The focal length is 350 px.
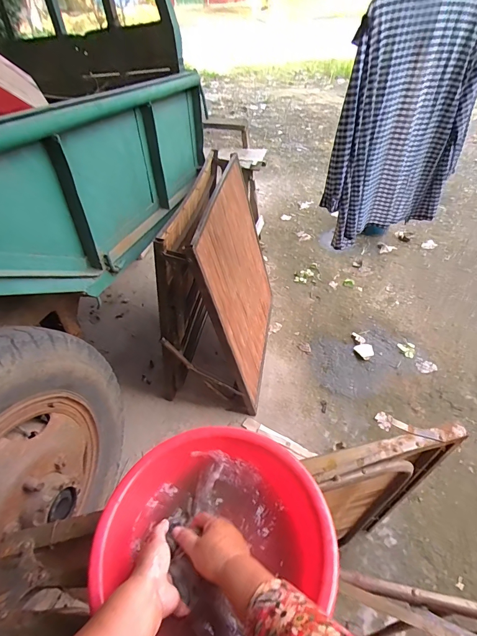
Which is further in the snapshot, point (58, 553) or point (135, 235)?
point (135, 235)

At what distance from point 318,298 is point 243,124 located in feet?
4.063

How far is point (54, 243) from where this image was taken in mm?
1000

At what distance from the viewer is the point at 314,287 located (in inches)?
94.85

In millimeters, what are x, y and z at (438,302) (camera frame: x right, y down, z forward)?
(1290, -102, 2245)

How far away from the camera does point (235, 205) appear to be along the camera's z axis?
166.5 cm

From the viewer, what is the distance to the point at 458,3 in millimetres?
847

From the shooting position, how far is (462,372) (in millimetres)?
1808

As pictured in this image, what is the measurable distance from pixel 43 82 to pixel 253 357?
61.89 inches

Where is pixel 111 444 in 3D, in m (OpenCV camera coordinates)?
(-0.484, 0.481, 1.324)

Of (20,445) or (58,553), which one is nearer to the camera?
(58,553)

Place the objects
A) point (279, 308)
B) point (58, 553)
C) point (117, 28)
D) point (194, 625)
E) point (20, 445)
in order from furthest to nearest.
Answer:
point (279, 308), point (117, 28), point (20, 445), point (58, 553), point (194, 625)

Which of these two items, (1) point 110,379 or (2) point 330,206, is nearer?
(2) point 330,206

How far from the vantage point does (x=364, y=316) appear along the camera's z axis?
2166mm

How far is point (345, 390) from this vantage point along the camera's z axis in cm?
177.4

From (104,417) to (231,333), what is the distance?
0.568m

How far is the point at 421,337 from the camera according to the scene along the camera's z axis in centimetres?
200.9

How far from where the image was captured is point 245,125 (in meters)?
2.281

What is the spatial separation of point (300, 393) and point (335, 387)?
0.182 meters

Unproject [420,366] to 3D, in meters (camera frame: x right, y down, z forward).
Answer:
(0.977, 0.258, 1.863)

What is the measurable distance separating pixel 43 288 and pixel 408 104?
1.118m

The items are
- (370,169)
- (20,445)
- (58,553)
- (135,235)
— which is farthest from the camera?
(135,235)

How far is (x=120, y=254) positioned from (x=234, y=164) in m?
0.815
